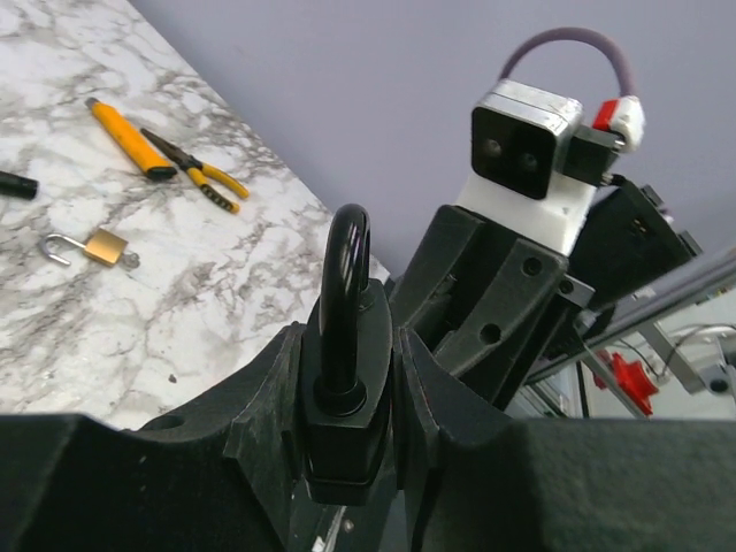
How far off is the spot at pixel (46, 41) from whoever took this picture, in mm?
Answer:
Roughly 578 mm.
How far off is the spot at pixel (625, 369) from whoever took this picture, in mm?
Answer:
Roughly 1378 mm.
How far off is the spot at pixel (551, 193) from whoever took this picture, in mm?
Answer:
Roughly 202 mm.
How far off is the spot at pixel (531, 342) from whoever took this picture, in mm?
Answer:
Roughly 204 mm.
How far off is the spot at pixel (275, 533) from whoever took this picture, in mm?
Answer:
Roughly 101 mm.
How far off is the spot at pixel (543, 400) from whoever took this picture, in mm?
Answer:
Roughly 985 mm.
